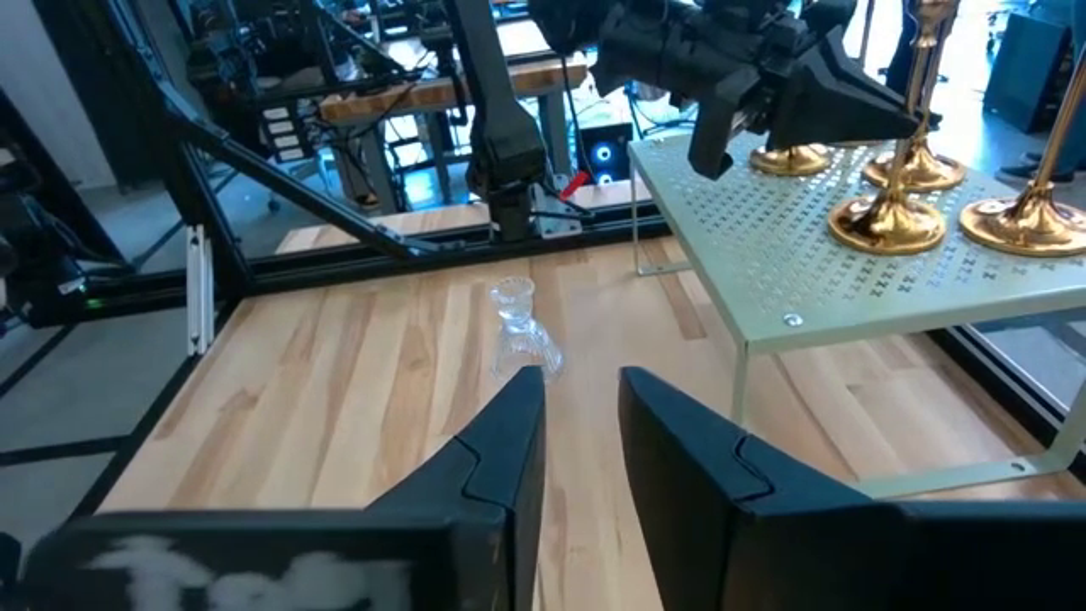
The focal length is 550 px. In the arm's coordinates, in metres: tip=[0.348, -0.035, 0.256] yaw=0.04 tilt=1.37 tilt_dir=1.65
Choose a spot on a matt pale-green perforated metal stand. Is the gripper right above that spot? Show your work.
Matt pale-green perforated metal stand: at (849, 279)
Going straight down, the gripper lands: below the image
Gap right in the image ≈ 0.153 m
Gap up in the image ≈ 0.197 m
Image right, in the arm's axes = (cos(yaw), sin(yaw)) = (cos(0.04), sin(0.04)) = (0.999, 0.040)
Image up, in the arm's axes = (-sin(yaw), cos(yaw)) = (-0.040, 0.999)
Move = gap right * image right + gap up * image up = 0.153 * (0.999, 0.040) + 0.197 * (-0.040, 0.999) = (0.145, 0.203) m
Goal = tip + move = (0.348, -0.035) + (0.145, 0.203) = (0.493, 0.168) m
Distance to move = sqrt(0.145^2 + 0.203^2) = 0.249 m
Lined up (within 0.02 m)? 0.249 >= 0.02, so no
